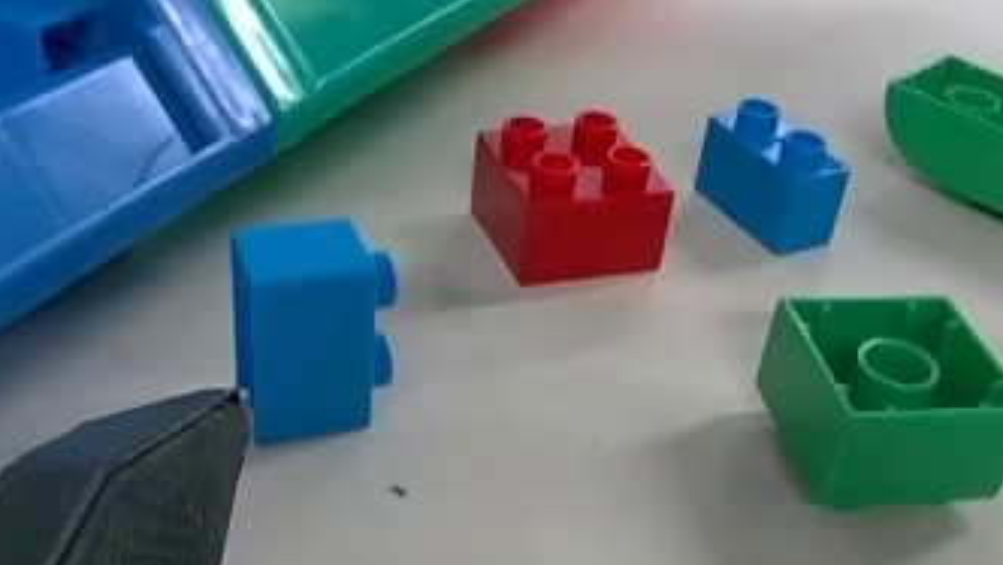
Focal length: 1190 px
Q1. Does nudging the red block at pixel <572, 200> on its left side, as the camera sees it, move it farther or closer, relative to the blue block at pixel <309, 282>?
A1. farther

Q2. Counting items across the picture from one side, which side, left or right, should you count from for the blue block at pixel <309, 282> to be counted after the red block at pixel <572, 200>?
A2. right

